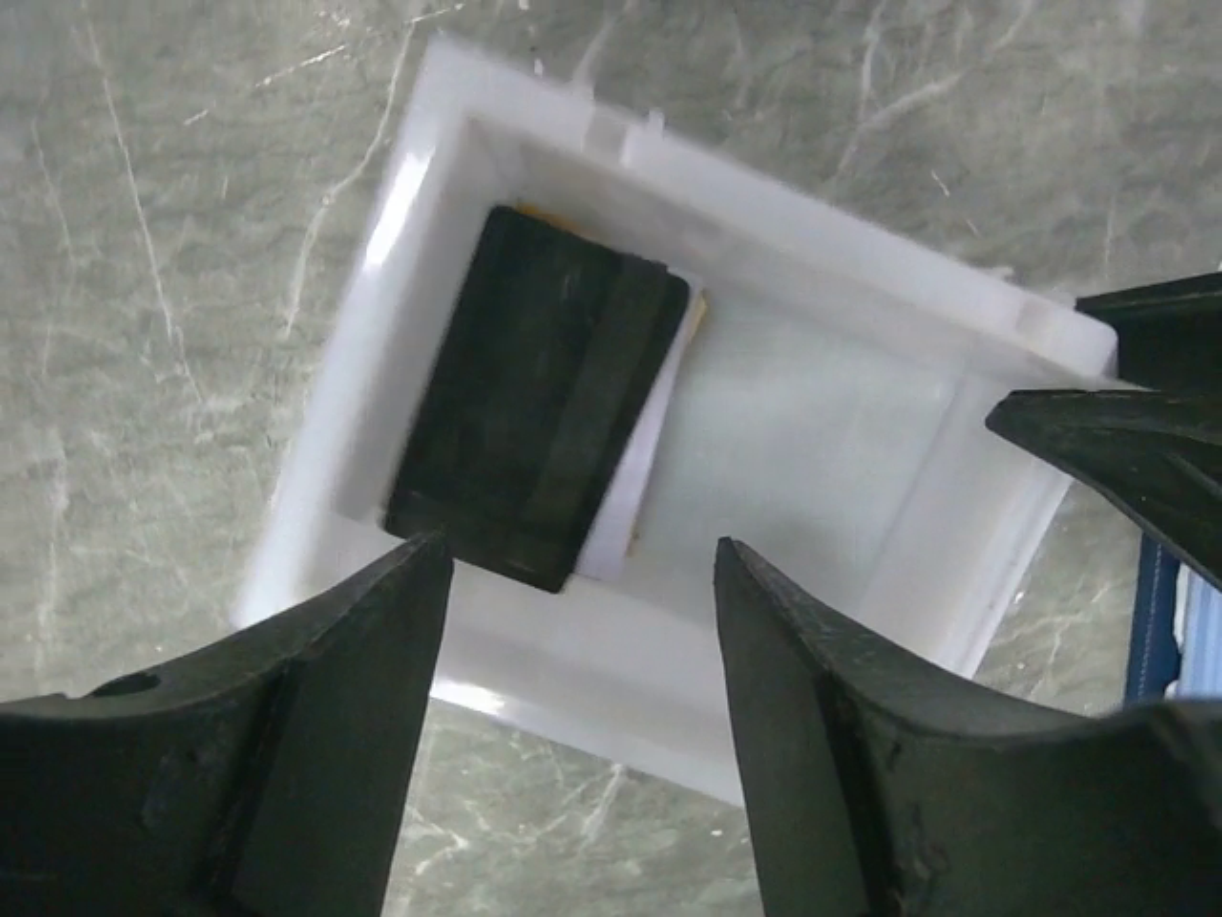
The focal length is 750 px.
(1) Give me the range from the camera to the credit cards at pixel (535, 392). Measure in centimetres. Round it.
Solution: 20 centimetres, roughly.
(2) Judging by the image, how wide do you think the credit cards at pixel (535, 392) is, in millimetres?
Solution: About 54 millimetres, judging by the image.
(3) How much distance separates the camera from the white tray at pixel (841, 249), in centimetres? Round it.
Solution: Looks like 14 centimetres.
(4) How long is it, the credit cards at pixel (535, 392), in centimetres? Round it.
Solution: Best guess, 9 centimetres.
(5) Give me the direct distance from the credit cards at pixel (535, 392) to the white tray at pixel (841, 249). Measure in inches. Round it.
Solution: Just about 3 inches.
